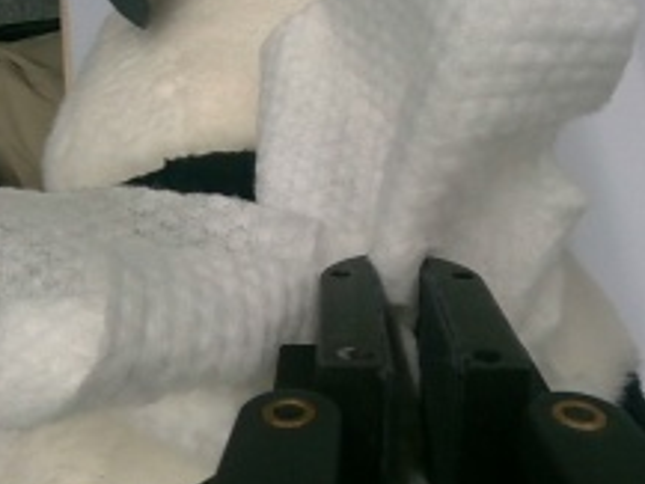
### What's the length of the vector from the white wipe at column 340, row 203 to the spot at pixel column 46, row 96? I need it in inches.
12.9 inches

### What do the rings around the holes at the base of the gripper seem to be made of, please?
Brass-coloured metal

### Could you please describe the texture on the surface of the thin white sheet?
Embossed with raised ridges

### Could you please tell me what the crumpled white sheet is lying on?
The crumpled white sheet is lying on a fluffy, cream-coloured plush object.

